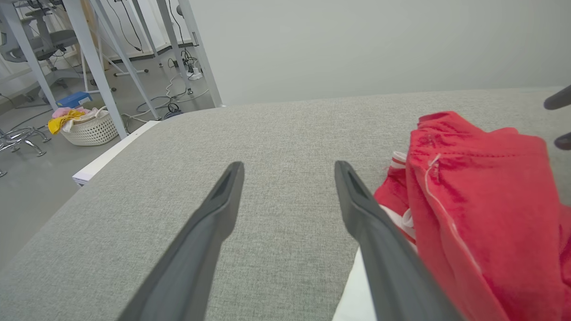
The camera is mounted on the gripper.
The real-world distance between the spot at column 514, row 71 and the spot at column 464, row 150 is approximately 60.4 cm.
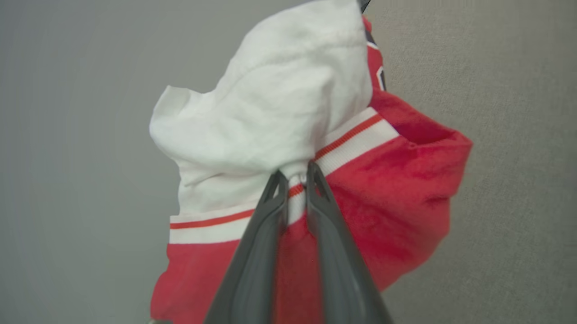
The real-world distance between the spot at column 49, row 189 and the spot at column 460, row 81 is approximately 65.2 cm.
